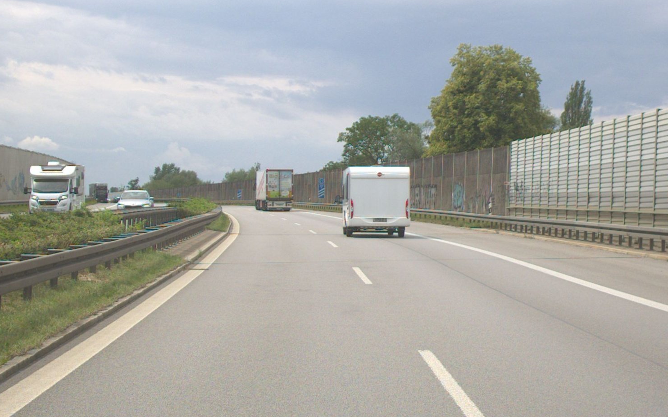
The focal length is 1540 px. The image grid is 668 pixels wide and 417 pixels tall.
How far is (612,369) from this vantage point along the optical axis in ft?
46.3

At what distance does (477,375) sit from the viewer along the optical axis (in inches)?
535

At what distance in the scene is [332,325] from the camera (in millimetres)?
18714

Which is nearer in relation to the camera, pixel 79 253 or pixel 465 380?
pixel 465 380

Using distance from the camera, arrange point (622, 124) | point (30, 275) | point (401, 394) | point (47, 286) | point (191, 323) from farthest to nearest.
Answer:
point (622, 124) > point (47, 286) > point (191, 323) > point (30, 275) > point (401, 394)

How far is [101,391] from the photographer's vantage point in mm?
12147

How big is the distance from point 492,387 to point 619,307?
33.6ft

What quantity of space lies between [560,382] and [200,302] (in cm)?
992

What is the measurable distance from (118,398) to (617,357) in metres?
5.65

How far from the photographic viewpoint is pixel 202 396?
469 inches

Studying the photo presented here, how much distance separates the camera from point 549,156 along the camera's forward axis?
6899 cm

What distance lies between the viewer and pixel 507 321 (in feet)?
63.4

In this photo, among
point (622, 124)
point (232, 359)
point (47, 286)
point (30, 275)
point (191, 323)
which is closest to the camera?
point (232, 359)

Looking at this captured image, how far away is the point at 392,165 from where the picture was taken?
56006mm

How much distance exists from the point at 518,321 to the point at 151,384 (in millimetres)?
7702

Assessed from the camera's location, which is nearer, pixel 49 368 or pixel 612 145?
pixel 49 368

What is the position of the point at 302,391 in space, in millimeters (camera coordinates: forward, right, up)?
(12318, -255, -1452)

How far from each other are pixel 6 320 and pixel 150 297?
7243 mm

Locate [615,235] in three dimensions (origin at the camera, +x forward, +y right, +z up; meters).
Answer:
(49.91, 9.11, -0.87)

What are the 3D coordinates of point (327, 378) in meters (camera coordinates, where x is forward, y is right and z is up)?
(13.25, -0.05, -1.46)

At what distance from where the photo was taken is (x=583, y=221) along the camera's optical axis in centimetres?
5346

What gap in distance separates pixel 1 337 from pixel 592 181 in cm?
4683

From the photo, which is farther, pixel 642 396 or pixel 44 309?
pixel 44 309
